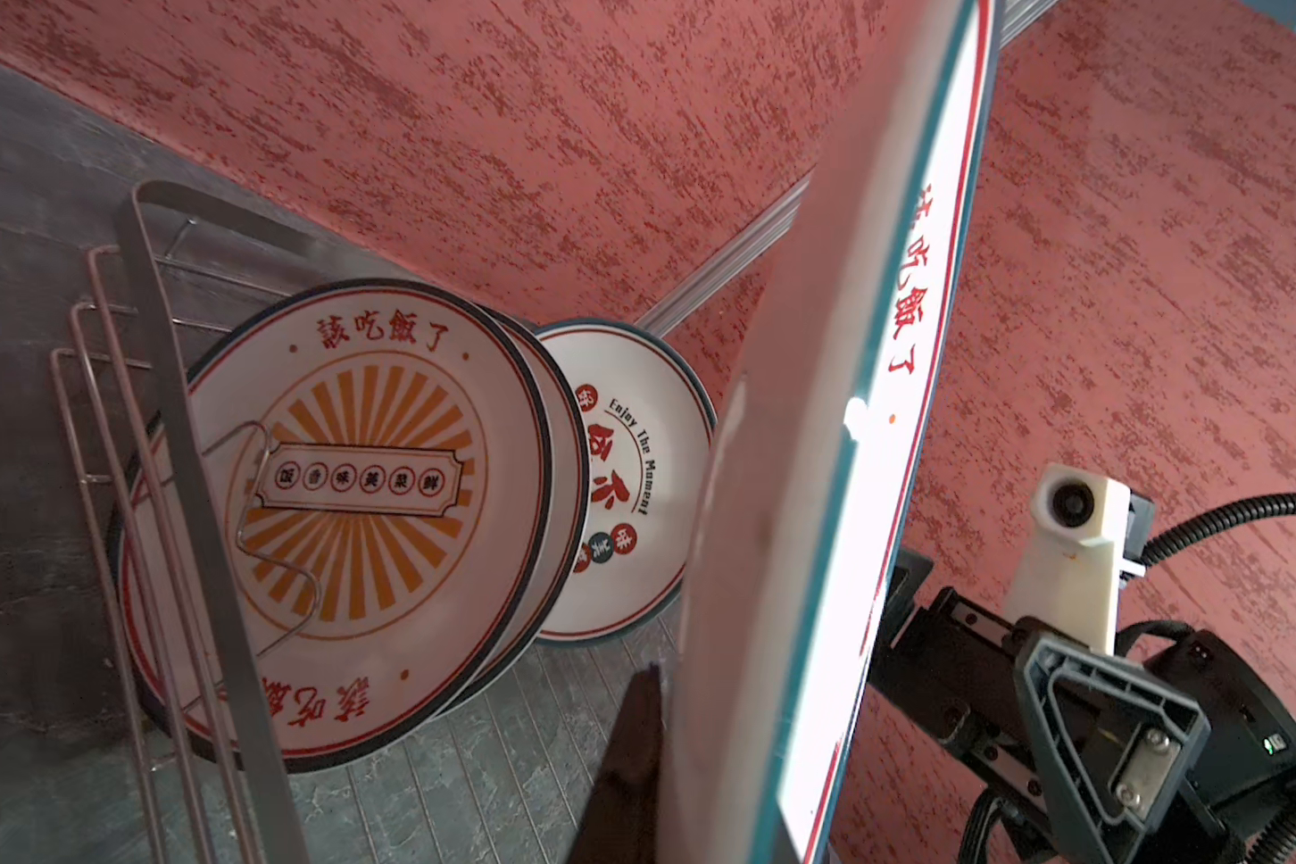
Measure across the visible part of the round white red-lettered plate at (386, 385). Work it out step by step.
True size ≈ 17.3 cm
Edge pixels: (334, 283), (443, 704)
Apparent size = √((443 − 334)² + (704 − 283)²) = 435 px
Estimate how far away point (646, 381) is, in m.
0.413
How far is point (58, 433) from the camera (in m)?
0.267
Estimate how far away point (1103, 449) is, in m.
0.682
